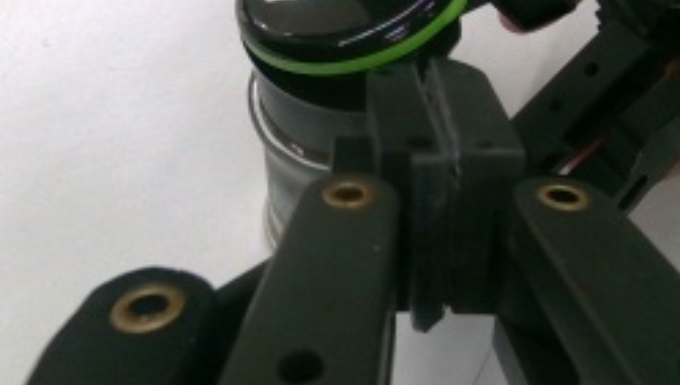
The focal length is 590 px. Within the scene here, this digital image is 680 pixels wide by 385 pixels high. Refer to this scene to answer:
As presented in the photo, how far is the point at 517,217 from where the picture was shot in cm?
7.5

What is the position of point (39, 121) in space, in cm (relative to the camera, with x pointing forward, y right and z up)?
(21.2, -10.4, 2.5)

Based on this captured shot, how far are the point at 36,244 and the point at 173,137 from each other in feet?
0.18

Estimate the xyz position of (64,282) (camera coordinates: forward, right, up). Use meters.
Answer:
(0.189, -0.084, -0.027)

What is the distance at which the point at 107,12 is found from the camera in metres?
0.23

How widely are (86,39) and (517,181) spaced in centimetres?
19.8

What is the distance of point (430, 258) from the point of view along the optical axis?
86 millimetres

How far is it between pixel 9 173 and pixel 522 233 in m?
0.19

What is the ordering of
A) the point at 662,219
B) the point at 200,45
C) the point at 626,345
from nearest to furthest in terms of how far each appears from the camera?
the point at 626,345, the point at 662,219, the point at 200,45

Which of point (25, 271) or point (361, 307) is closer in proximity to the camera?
point (361, 307)

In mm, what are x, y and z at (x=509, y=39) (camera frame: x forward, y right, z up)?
(240, 71, 64)

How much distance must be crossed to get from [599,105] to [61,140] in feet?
0.57

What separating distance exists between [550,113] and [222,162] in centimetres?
12.3

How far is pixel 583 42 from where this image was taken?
0.792 feet

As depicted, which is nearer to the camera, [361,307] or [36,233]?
[361,307]

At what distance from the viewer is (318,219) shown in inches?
2.88

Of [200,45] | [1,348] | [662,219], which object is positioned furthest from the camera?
[200,45]

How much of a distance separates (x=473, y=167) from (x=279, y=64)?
0.133ft

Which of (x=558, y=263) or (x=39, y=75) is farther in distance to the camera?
(x=39, y=75)

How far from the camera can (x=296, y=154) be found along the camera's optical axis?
12.4 centimetres

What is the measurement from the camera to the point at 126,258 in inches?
7.60

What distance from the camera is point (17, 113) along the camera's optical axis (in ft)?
0.70

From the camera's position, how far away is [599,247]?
0.07 meters
